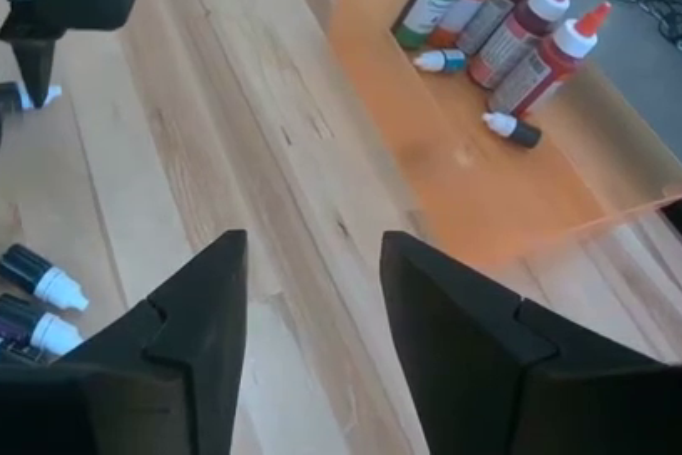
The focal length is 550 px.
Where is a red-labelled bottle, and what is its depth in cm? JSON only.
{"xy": [547, 69], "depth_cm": 41.6}
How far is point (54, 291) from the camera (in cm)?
27.0
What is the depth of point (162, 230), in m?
0.323
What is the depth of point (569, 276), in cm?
39.1
